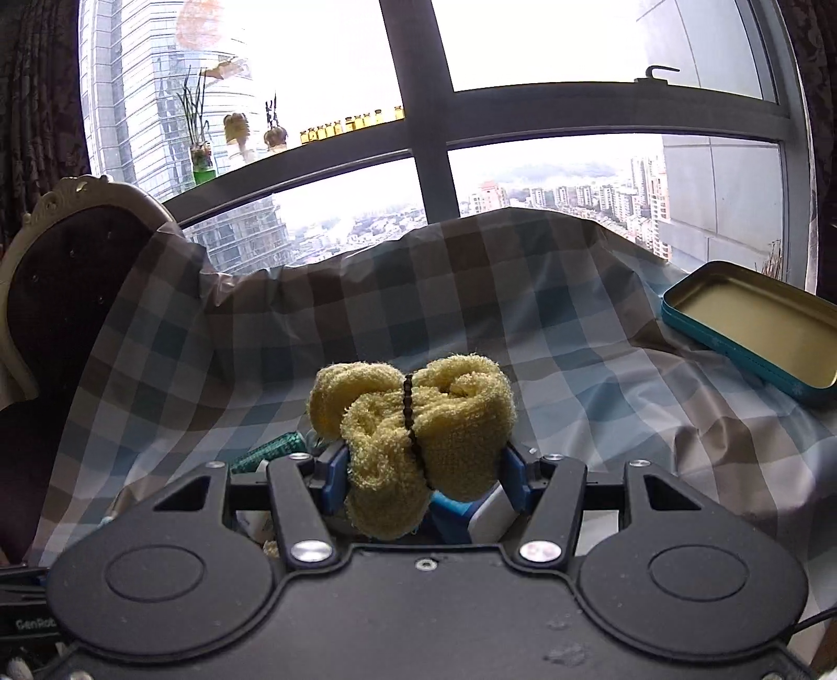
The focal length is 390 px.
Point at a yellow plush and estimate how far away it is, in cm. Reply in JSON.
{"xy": [463, 405], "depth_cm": 11.5}
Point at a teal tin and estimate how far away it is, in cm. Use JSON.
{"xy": [733, 324], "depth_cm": 45.1}
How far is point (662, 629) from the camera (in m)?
0.035
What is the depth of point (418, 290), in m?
0.644
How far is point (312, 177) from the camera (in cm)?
80.4
